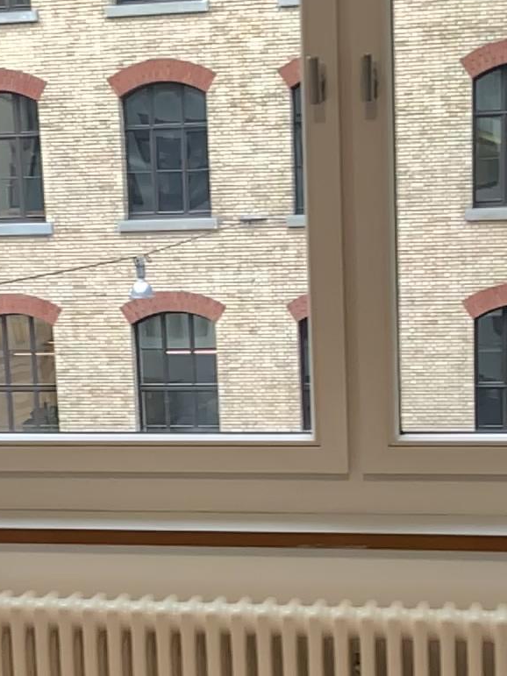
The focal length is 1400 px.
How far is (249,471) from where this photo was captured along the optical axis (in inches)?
101

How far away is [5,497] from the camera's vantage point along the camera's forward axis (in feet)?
8.72

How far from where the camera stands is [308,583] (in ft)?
8.21

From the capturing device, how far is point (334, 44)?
2.42 meters

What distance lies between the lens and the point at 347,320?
2505mm

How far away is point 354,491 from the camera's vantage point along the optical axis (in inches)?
99.9

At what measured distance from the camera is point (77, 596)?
2.55 m
